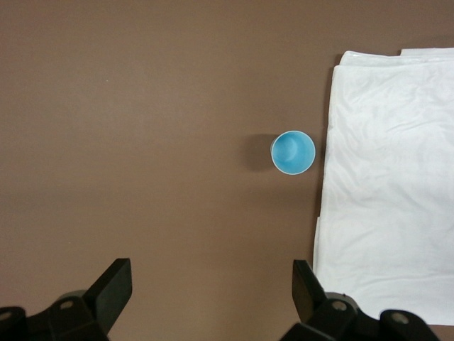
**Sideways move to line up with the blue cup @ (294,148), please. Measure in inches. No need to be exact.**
5 in to the right

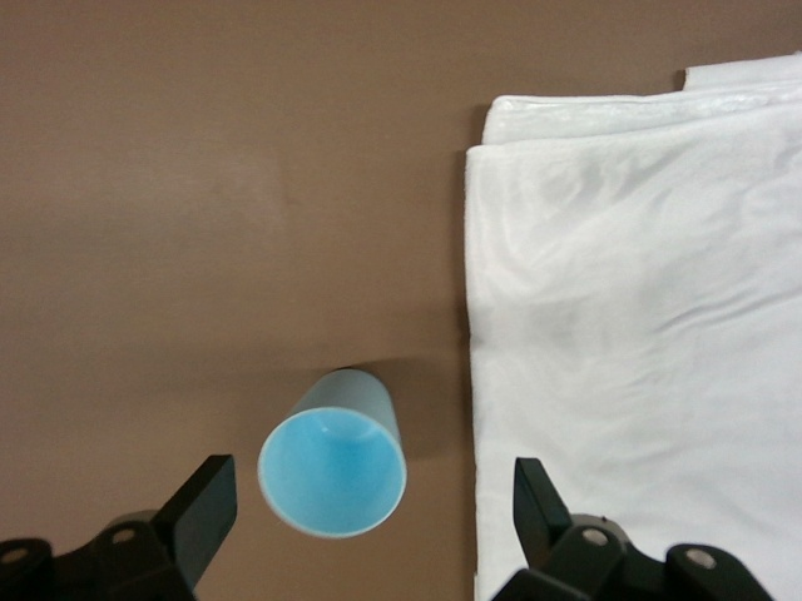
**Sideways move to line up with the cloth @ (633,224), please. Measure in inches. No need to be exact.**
6 in to the right

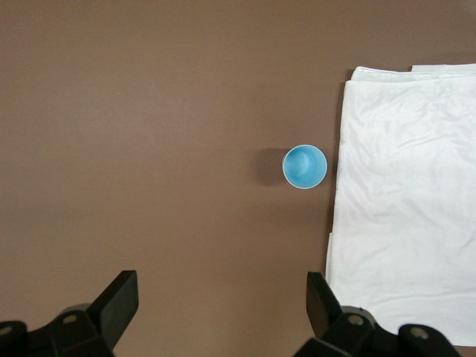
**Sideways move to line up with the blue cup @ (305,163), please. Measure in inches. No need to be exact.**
5 in to the right

